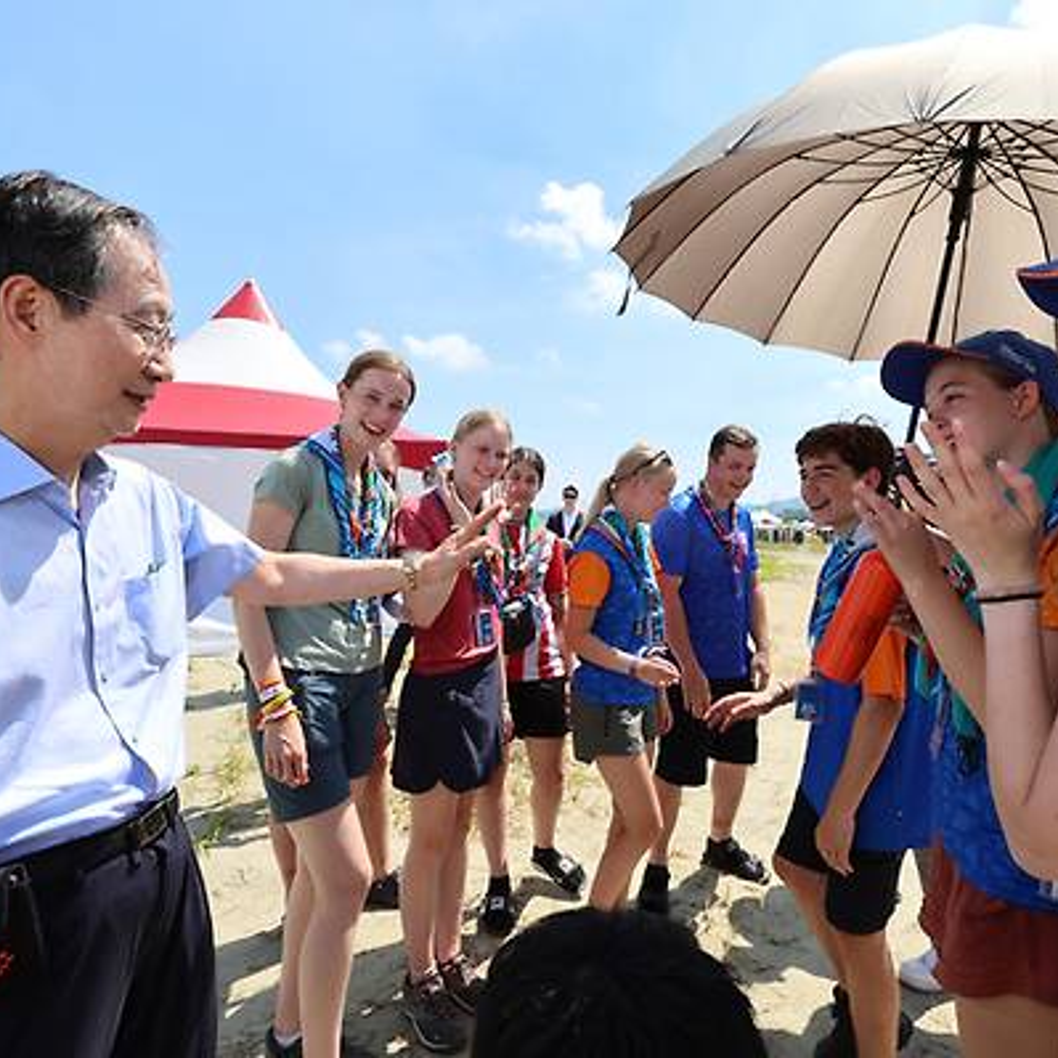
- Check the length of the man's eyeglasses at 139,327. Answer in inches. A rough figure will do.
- 5 inches
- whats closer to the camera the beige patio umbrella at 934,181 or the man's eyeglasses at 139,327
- the man's eyeglasses
